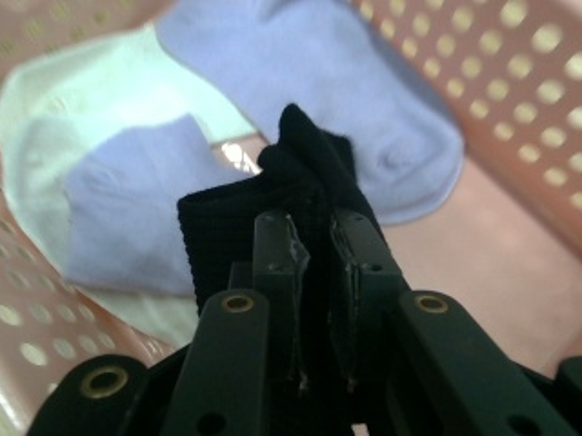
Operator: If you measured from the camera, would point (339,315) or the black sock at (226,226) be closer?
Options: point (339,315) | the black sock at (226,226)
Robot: point (339,315)
